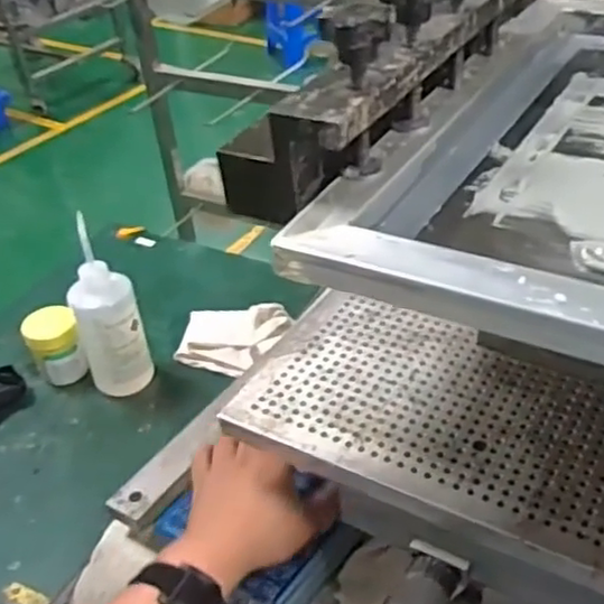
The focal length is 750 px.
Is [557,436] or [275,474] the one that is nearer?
[557,436]

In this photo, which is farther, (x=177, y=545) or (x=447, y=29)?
(x=177, y=545)

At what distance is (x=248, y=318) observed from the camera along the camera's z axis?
3.165 feet

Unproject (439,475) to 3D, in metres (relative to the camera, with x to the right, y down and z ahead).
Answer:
(0.091, 0.116, 0.487)

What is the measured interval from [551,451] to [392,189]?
0.701 feet

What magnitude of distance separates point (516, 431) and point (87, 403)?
57.3cm

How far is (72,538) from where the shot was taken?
2.461 feet

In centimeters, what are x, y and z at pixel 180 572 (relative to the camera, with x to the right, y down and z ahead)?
(-8.5, 19.0, 51.3)

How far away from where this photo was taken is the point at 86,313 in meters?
0.855

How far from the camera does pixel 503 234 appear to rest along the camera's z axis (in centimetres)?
40.3

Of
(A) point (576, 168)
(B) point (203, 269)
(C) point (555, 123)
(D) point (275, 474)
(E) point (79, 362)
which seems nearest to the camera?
(A) point (576, 168)

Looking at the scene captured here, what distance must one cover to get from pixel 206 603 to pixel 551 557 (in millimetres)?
235

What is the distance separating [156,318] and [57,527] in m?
0.356

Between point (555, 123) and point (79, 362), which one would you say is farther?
point (79, 362)

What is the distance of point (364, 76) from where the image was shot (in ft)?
1.318

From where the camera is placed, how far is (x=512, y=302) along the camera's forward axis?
324mm

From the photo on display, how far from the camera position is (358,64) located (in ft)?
1.277

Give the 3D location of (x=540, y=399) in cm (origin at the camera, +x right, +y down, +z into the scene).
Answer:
(17.3, 7.1, 53.4)

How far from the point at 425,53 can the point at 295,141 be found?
0.342 ft

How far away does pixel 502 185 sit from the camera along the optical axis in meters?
0.442

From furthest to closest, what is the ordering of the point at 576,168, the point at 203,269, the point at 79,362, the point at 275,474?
the point at 203,269
the point at 79,362
the point at 275,474
the point at 576,168

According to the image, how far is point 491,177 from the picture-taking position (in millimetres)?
450

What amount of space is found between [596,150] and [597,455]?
19.7 centimetres
